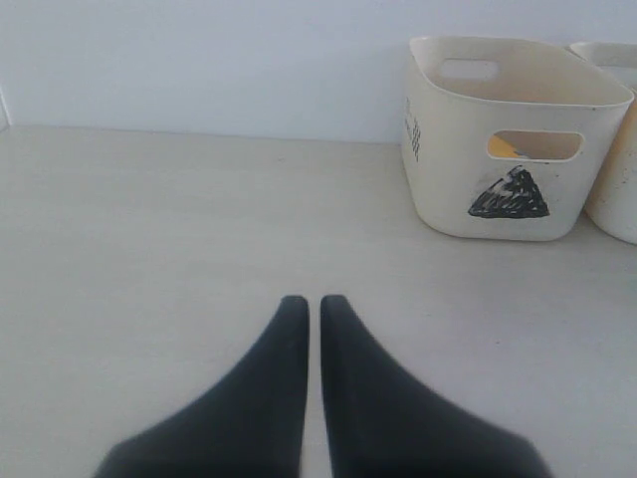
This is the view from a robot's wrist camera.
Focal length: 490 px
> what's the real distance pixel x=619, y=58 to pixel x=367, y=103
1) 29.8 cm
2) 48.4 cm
1
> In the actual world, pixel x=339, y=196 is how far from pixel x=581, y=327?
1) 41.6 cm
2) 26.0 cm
2
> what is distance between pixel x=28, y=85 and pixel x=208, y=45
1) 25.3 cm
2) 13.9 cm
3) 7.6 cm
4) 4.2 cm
1
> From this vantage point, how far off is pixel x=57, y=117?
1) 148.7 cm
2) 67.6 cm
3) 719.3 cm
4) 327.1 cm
2
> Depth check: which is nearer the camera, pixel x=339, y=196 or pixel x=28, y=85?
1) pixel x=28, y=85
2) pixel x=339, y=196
2
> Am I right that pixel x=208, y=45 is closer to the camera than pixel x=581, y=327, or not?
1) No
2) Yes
1
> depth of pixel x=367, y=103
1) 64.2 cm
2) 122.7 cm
1
